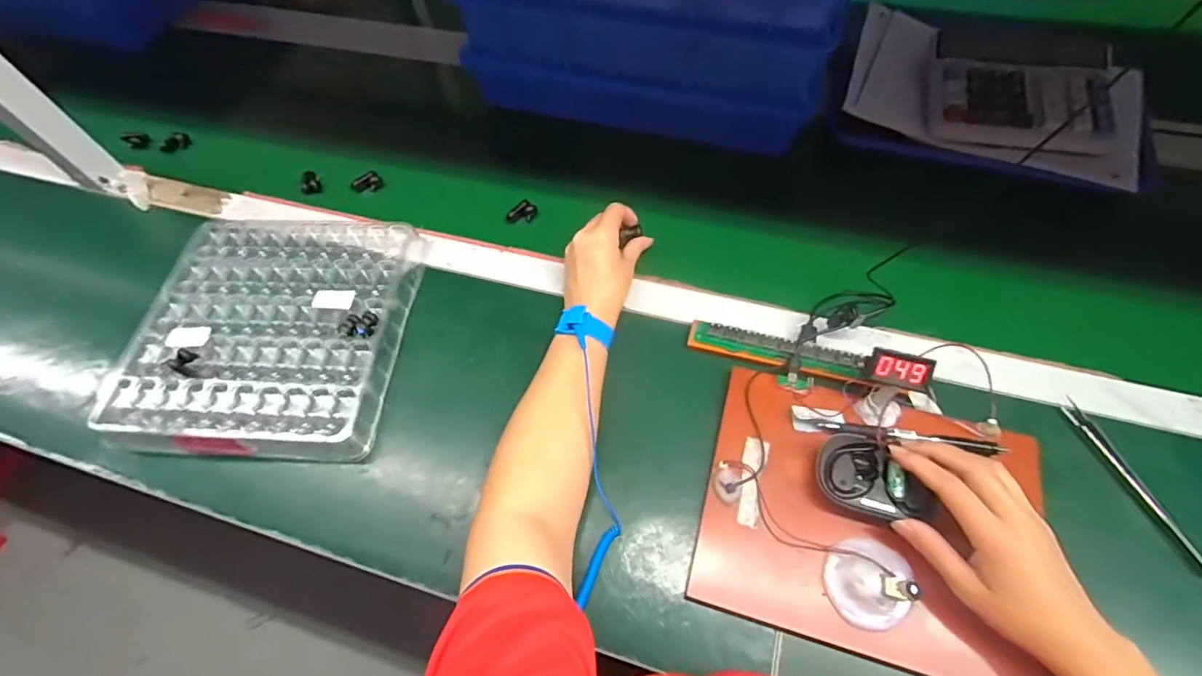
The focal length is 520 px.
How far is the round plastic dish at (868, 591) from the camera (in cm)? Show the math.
Opposite edges: (869, 537), (869, 631)
Actual span ≈ 7.0 cm
Apparent span = 631 − 537 = 94 px
Distance = focal length × actual span / apparent span = 520 × 7.0 / 94 = 38.7 cm
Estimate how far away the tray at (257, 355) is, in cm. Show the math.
Opposite edges: (89, 427), (423, 240)
Actual span ≈ 40.0 cm
Apparent span = √((423 − 89)² + (427 − 240)²) = 383 px
Distance = focal length × actual span / apparent span = 520 × 40.0 / 383 = 54.3 cm
